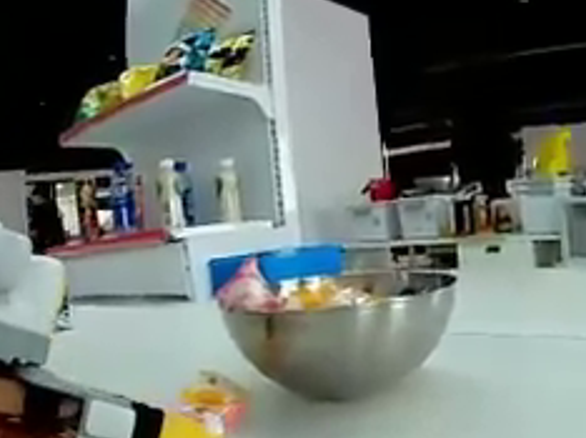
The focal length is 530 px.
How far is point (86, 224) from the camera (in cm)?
147.4
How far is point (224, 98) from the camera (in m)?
1.25
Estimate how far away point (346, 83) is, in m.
3.56
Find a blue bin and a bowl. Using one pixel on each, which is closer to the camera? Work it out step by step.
Blue bin: pixel (299, 261), depth: about 116.0 cm
Bowl: pixel (334, 354), depth: about 36.3 cm
Depths: 36.3 < 116.0
Answer: bowl
